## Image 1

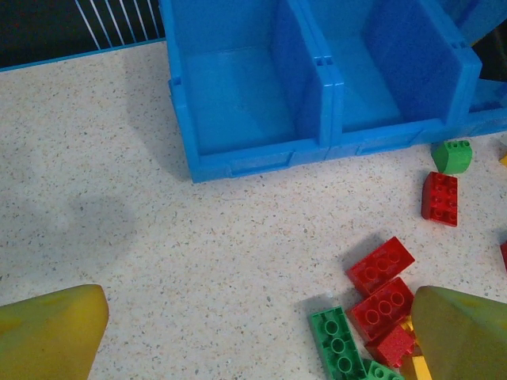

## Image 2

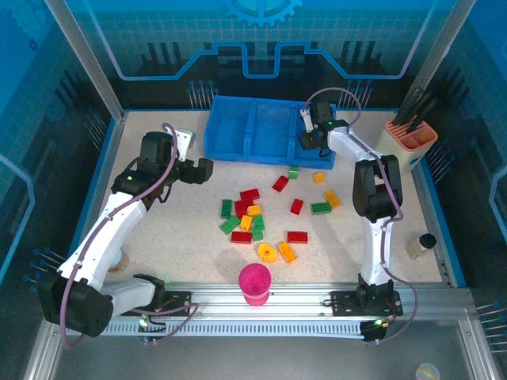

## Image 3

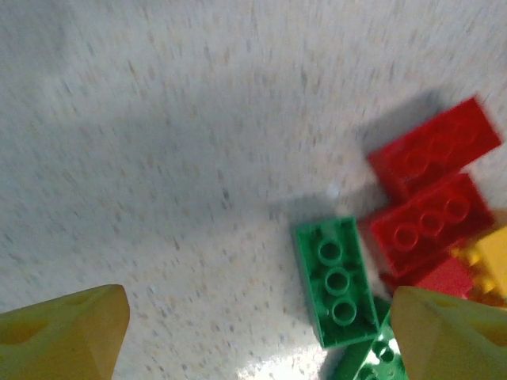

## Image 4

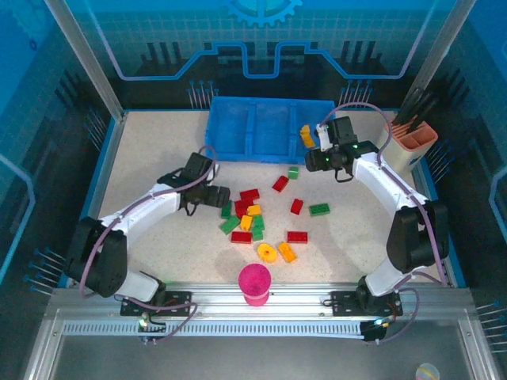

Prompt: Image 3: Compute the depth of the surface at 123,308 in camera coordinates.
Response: Maybe 9.1 centimeters.

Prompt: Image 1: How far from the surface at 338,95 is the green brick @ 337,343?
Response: Somewhere around 23.9 centimeters.

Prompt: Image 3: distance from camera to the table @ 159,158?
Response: Roughly 18.2 centimeters.

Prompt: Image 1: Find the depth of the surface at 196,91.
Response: It's 42.6 centimeters away.

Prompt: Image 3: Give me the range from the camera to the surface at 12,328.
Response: It's about 6.9 centimeters away.

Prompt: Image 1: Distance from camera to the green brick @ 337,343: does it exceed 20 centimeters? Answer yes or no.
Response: Yes

